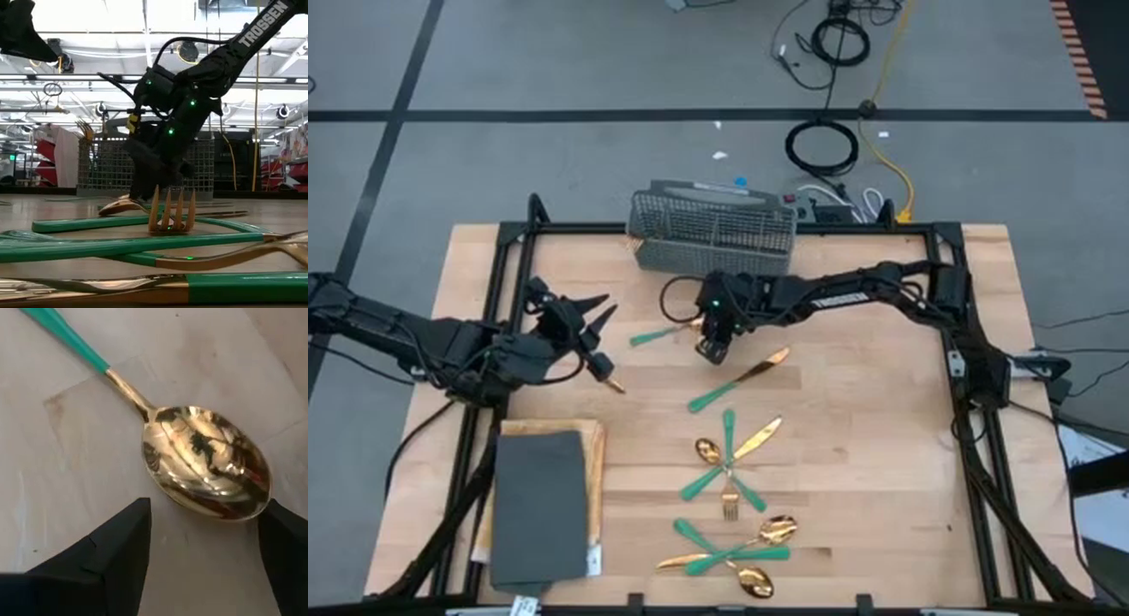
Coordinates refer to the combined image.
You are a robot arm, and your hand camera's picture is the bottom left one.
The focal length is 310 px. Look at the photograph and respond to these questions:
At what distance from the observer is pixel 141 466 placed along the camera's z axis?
0.116 m

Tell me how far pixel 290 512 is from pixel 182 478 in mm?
33

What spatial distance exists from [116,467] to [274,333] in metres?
0.082

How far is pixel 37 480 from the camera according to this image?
12.1 centimetres

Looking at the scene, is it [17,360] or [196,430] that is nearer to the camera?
[196,430]

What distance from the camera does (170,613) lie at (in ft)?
0.338

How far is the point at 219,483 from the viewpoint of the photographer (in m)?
0.092

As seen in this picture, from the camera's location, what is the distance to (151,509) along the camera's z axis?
0.103m

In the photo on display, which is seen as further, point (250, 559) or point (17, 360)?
point (17, 360)

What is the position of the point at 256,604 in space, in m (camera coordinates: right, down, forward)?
(0.033, 0.046, 0.099)

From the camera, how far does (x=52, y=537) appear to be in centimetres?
11.5

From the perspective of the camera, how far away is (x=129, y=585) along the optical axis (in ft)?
0.241

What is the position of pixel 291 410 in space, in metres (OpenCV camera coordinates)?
(0.052, -0.019, 0.112)

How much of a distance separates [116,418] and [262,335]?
0.067 meters

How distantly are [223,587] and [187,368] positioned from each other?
8.2 cm

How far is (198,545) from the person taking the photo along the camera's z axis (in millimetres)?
106

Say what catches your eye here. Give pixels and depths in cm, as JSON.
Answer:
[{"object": "spoon", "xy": [205, 476], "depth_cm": 9.3}]
